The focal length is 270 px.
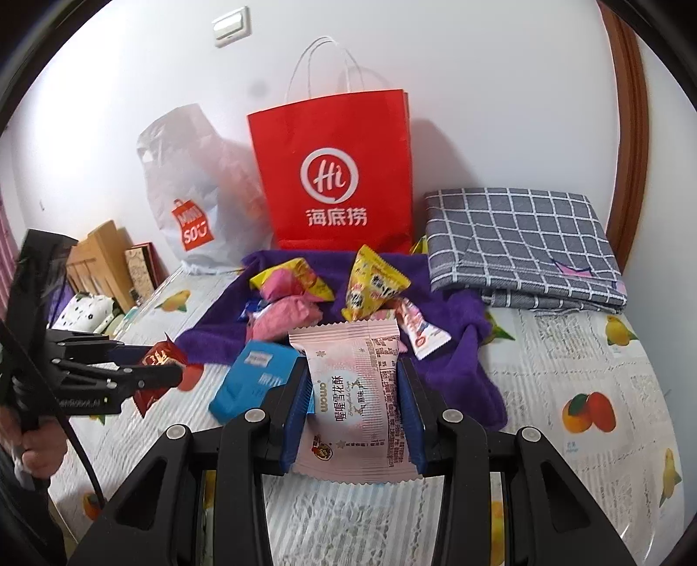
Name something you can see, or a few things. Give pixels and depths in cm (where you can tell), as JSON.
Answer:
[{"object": "fruit-print cloth", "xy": [587, 392]}, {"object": "folded grey checked cloth", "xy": [522, 248], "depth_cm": 33.5}, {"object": "red paper bag", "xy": [335, 173], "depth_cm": 34.6}, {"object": "pale pink snack packet", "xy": [357, 392], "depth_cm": 10.0}, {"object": "white plastic bag", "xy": [187, 196], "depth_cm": 36.2}, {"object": "blue tissue pack", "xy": [252, 379], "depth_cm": 20.7}]

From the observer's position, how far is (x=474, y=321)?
261 mm

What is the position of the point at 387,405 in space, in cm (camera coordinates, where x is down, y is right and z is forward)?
(4.3, 1.3, 9.8)

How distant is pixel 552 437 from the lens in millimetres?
175

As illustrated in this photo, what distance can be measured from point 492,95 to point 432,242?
30.4cm

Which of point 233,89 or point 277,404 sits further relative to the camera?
point 233,89

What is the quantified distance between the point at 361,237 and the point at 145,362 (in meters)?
0.33

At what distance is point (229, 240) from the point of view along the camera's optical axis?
42.3cm

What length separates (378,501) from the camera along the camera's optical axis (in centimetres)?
16.7

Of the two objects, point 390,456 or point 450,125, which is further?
point 450,125

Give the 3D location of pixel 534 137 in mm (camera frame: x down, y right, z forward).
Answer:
(-288, 328, 341)

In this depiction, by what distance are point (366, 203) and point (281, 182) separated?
0.440 feet

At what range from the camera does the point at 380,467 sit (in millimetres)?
90

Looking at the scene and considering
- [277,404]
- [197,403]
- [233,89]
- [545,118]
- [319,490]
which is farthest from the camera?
[233,89]

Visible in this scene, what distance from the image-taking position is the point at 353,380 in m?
0.10

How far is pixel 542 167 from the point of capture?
36.8 cm

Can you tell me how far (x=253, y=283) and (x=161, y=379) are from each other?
0.20m

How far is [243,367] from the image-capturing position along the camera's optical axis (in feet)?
0.71
